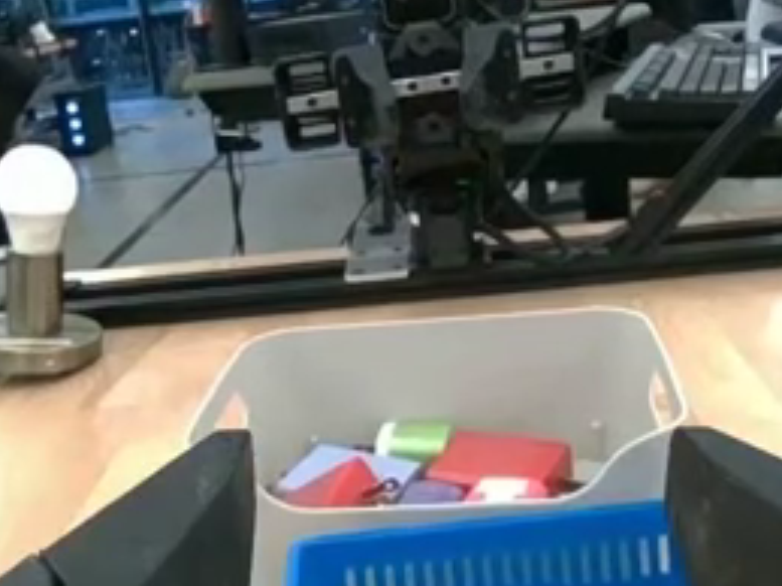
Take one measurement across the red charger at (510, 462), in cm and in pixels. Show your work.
Actual size ~ 5.8 cm
Edges: (440, 457), (570, 468)
Apparent size = sqrt((570 - 440)**2 + (468 - 457)**2) = 130 px
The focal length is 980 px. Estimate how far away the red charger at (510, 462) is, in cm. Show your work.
Depth = focal length * actual size / apparent size = 980 * 5.8 / 130 = 43.7 cm
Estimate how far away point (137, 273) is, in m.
0.873
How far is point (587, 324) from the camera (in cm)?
47.2
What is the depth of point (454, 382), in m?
0.485
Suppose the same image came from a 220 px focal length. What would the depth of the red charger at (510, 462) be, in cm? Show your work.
Depth = focal length * actual size / apparent size = 220 * 5.8 / 130 = 9.8 cm
